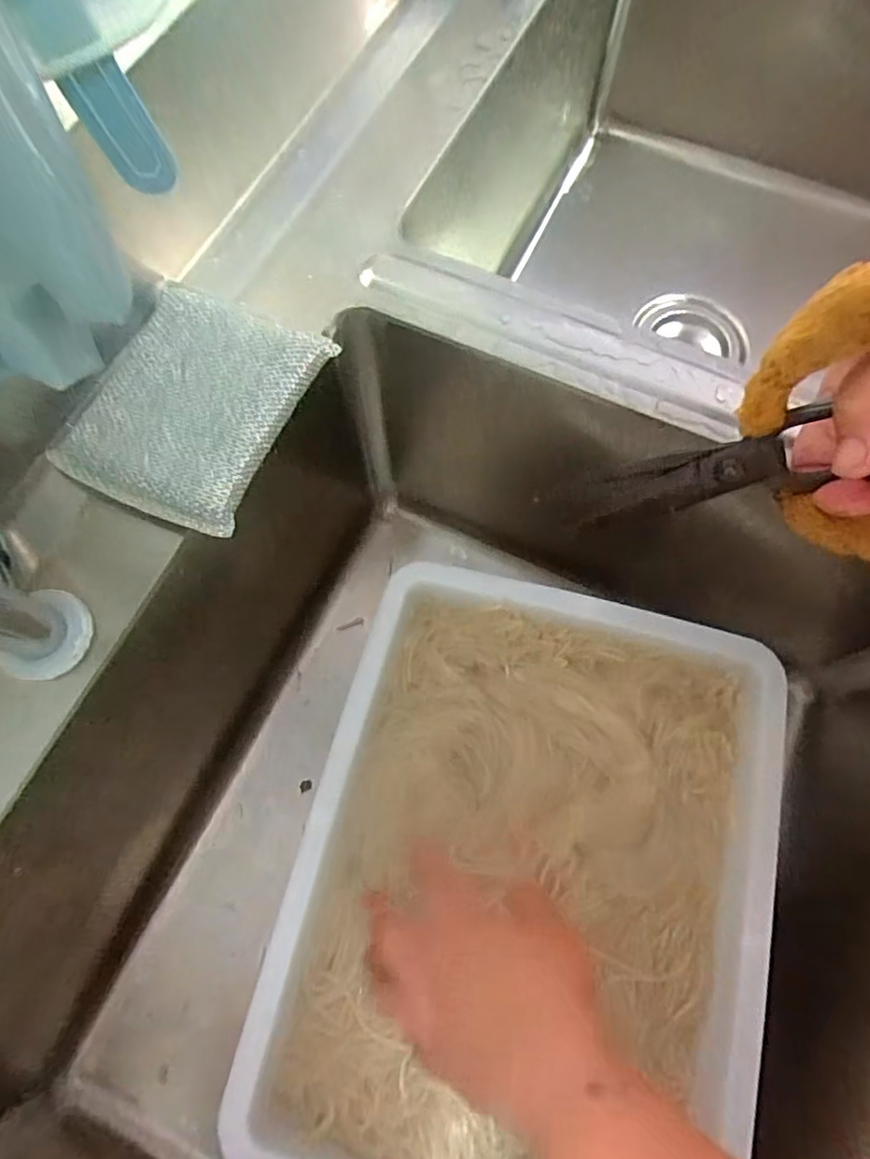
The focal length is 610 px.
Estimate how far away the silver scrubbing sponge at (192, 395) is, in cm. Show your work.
Edges: (244, 310), (129, 509)
True size ≈ 11.4 cm
Size in the image = sqrt((244 - 129)^2 + (509 - 310)^2) = 230 px
Distance from the camera = focal length * true size / size in the image = 610 * 11.4 / 230 = 30.2 cm
